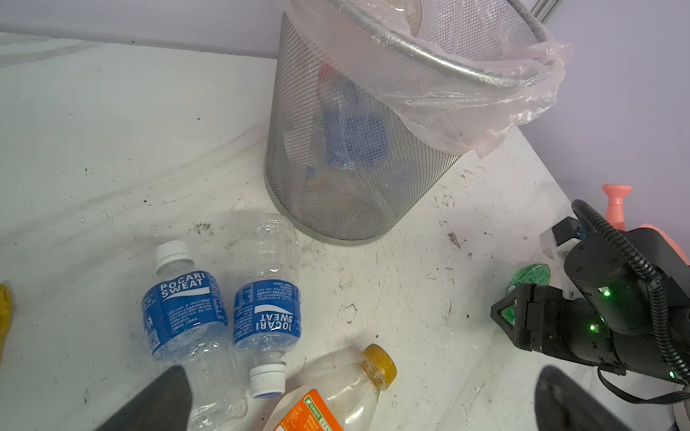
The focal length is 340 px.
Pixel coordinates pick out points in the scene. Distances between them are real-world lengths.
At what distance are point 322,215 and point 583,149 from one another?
2.128ft

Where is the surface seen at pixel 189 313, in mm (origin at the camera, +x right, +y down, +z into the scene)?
(-130, 76, 305)

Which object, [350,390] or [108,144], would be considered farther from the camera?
[108,144]

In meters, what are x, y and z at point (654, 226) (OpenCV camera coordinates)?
(0.598, 0.019, 0.622)

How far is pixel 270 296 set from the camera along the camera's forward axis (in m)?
0.33

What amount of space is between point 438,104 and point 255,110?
0.37 metres

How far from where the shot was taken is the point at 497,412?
1.345 ft

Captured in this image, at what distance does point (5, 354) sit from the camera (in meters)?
0.31

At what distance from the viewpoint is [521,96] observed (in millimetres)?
236

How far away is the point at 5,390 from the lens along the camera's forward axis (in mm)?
297

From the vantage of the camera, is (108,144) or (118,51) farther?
(118,51)

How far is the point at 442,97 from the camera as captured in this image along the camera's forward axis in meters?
0.24

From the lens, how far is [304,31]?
25.8 centimetres

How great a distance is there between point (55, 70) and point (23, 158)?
0.14 metres

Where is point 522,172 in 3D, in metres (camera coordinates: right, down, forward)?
(0.370, -0.086, 0.683)

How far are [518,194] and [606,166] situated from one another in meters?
0.23

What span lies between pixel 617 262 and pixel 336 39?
0.26m

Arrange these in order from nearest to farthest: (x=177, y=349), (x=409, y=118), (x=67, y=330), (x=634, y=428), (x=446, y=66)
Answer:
(x=446, y=66) < (x=409, y=118) < (x=177, y=349) < (x=67, y=330) < (x=634, y=428)

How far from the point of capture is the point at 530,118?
250 millimetres

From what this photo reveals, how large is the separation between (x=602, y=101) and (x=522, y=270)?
0.44 metres

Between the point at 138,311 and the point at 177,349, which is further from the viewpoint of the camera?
the point at 138,311

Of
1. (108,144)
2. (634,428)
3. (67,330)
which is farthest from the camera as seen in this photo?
(634,428)

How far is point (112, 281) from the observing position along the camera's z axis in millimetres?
357
